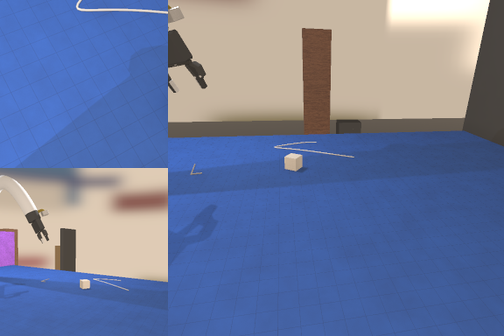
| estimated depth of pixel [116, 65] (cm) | 41.8 |
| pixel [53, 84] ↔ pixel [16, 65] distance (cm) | 5.6 |
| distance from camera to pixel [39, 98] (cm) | 37.7 |
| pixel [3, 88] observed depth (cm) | 37.3 |
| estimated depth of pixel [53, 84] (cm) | 38.9 |
